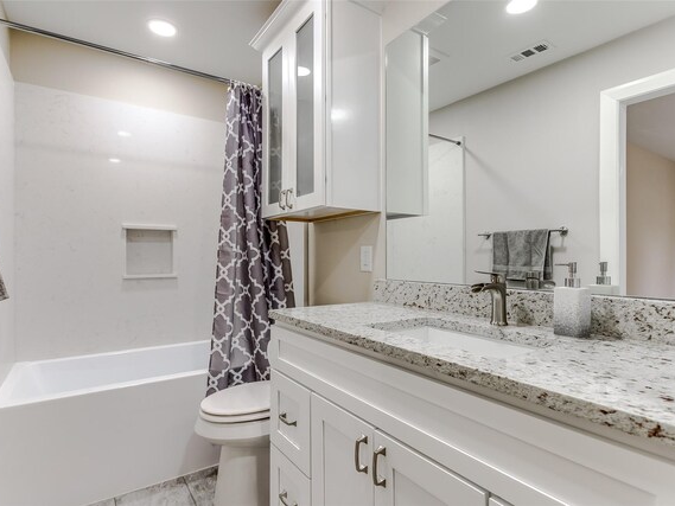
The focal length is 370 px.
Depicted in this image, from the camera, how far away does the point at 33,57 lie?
2.26 m

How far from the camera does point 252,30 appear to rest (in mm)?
2166

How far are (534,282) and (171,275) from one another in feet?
7.89

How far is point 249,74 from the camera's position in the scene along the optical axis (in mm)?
2715

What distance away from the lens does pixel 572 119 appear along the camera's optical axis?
3.51 feet

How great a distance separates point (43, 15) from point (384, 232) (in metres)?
2.27

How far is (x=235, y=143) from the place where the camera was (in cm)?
205

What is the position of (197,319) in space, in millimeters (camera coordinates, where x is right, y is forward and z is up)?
(-1087, 2815, -514)

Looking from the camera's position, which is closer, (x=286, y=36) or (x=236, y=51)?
(x=286, y=36)

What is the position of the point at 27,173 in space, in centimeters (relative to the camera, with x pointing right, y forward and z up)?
(-194, 224, 50)

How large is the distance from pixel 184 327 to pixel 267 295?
102cm

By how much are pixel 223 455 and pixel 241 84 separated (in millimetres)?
1893

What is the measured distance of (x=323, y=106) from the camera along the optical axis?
151cm

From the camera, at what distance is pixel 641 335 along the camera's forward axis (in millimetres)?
890

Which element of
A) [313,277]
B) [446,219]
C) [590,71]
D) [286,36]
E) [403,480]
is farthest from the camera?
[313,277]

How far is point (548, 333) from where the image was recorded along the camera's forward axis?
98 cm

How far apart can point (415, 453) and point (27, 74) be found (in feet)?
9.85

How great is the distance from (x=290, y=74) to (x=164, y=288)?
5.94 feet

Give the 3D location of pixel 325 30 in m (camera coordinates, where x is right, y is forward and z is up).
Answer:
(-0.05, 1.51, 0.92)

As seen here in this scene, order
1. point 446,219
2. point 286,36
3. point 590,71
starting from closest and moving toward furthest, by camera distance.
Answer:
point 590,71 → point 446,219 → point 286,36

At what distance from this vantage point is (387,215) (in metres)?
1.67

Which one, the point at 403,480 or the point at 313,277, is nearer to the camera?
the point at 403,480

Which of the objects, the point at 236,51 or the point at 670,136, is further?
the point at 236,51
